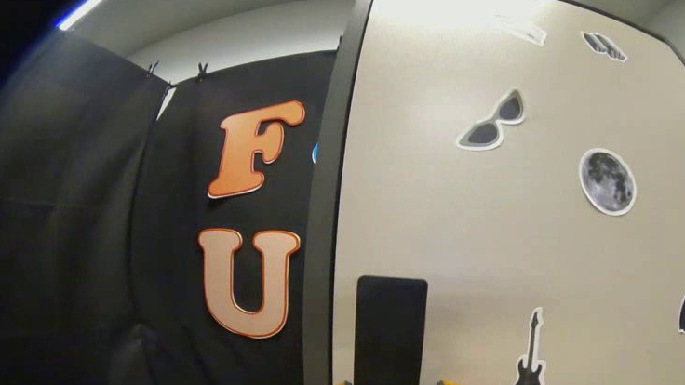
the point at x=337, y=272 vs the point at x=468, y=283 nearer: The point at x=468, y=283.
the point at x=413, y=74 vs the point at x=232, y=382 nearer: The point at x=413, y=74.
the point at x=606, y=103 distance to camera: 0.142 m.
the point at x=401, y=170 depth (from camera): 0.157 m.
